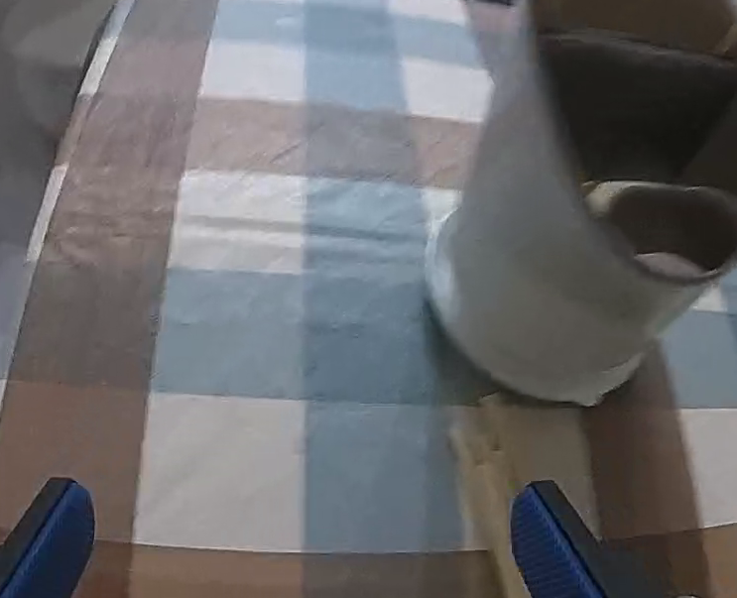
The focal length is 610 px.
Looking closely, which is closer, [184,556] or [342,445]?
[184,556]

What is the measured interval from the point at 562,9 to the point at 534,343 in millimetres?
124

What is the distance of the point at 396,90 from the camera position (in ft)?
1.225

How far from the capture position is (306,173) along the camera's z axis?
31.7cm

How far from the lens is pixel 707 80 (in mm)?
199

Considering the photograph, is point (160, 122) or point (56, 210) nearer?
point (56, 210)

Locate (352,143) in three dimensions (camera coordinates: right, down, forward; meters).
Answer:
(-0.008, -0.087, 0.337)

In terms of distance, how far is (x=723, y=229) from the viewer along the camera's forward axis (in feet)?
0.653

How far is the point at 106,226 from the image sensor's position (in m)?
0.273

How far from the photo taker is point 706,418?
28.5 centimetres

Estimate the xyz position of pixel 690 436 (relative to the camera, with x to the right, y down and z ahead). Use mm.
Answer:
(166, 67, 276)

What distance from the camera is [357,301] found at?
278mm

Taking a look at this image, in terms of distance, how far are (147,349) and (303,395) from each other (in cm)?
6.8

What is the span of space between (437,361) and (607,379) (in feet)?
0.251

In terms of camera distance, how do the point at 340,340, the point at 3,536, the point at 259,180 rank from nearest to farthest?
the point at 3,536, the point at 340,340, the point at 259,180

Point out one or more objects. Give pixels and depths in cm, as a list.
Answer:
- checked tablecloth [302,272]: 28.2 cm
- white round utensil holder [559,262]: 19.6 cm

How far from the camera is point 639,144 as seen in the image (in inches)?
8.56

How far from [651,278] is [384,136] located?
201 mm
